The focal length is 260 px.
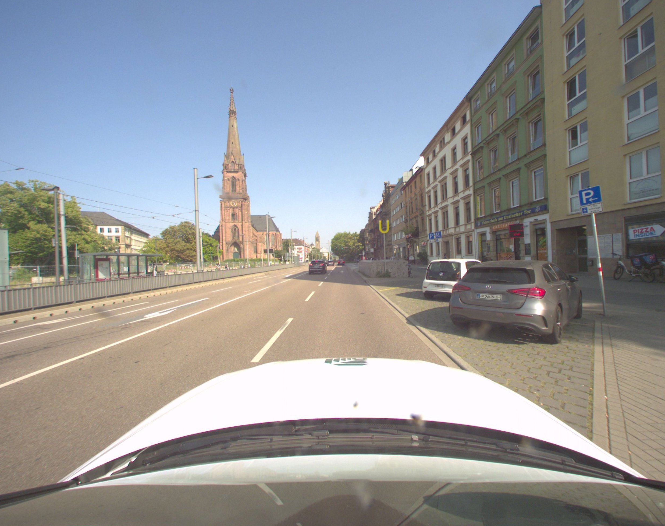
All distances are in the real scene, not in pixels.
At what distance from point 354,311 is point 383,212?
66.3m

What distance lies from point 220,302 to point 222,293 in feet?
11.7

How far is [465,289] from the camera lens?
4.90 metres

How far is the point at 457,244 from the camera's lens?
29754 mm

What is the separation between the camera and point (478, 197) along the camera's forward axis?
24574 mm

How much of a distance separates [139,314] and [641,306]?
1453 cm

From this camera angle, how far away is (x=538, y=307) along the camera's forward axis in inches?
162

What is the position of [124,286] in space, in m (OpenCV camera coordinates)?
(-10.54, 1.19, 13.77)

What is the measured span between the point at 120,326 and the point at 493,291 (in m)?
8.57

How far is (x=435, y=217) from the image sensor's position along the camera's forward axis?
1414 inches

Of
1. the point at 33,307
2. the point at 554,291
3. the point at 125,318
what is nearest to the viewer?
the point at 554,291

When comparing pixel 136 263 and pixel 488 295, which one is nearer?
pixel 488 295

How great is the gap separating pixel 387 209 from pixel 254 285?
202 feet

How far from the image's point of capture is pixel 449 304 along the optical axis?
16.9 ft

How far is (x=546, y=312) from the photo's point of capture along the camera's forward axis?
4.09m

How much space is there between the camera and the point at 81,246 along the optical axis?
62.4 m

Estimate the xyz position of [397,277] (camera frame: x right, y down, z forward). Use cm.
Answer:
(514, 110, 2018)

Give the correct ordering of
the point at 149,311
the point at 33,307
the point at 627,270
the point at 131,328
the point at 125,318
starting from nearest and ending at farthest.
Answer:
the point at 131,328 → the point at 125,318 → the point at 149,311 → the point at 33,307 → the point at 627,270

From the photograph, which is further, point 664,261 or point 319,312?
point 664,261

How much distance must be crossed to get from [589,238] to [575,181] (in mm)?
3470

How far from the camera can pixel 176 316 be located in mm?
7594

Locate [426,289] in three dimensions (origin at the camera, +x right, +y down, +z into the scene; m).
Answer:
(3.46, 0.96, 9.40)

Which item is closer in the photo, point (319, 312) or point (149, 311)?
point (319, 312)
